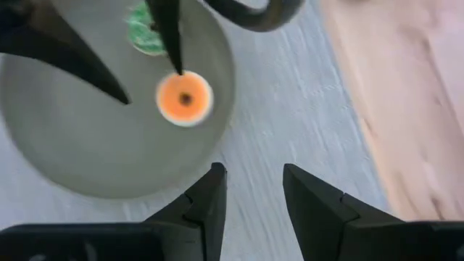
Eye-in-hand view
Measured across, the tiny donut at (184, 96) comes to 5 cm.
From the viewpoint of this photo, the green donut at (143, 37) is 20 cm away.
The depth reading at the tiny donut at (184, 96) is 21 cm.
